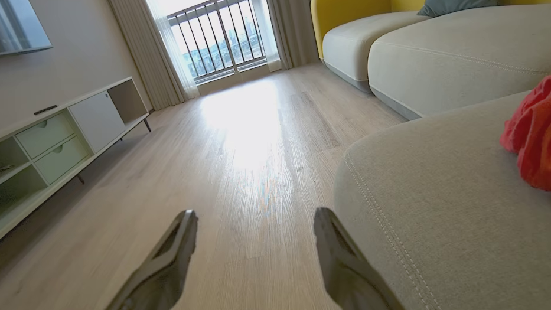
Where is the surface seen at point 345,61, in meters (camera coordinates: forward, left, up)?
(1.847, -0.421, 0.565)

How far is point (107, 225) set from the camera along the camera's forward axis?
3.890ft

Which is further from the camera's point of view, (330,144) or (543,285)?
(330,144)

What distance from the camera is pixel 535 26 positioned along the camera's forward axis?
2.530 ft

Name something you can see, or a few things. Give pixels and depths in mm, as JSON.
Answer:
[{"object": "seat", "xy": [465, 242], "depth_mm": 261}]

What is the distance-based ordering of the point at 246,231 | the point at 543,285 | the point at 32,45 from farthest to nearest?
the point at 32,45
the point at 246,231
the point at 543,285

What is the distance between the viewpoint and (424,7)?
1.53 m

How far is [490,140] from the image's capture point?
37.6cm

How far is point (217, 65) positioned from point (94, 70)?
1332mm

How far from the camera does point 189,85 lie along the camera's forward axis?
10.654 feet

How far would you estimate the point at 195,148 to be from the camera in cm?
176.1

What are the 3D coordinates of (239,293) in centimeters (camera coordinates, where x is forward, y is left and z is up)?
(70.3, 8.9, -34.4)

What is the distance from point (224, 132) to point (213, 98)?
1.20 meters

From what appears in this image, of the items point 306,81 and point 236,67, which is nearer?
point 306,81

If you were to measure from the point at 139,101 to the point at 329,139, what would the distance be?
1693 millimetres

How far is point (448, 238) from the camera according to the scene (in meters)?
0.27

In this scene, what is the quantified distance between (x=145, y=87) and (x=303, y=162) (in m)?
2.61

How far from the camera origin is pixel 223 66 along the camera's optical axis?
3331 mm
